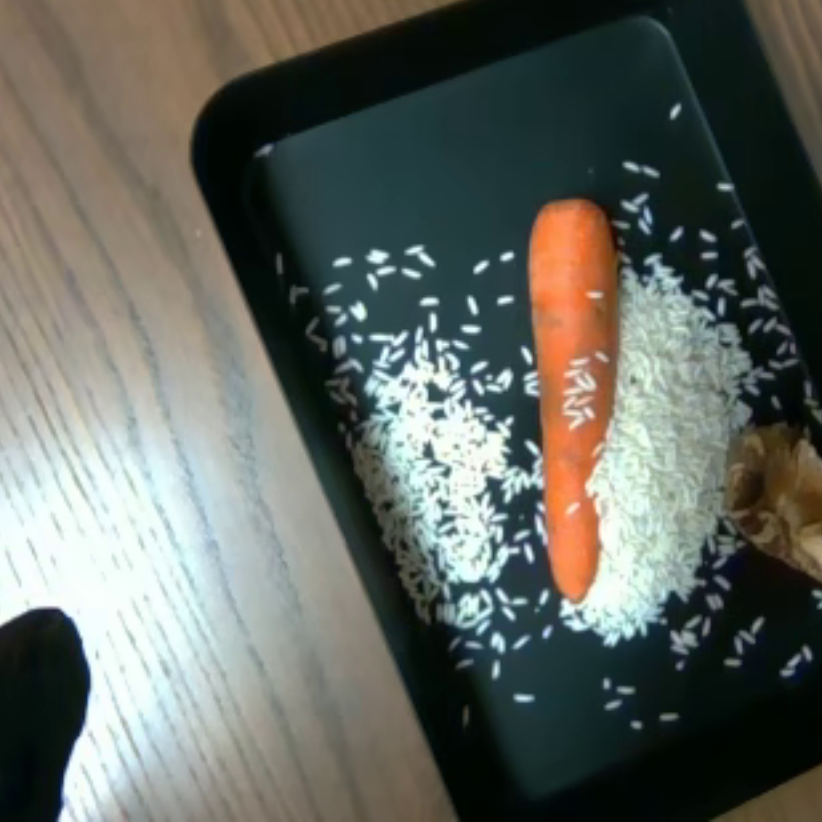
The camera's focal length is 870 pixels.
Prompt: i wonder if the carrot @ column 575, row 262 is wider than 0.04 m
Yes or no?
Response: No

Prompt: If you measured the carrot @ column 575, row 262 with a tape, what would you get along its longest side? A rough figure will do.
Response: 0.14 m

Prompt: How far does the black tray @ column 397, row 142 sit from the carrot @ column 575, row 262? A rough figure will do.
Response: 0.08 m

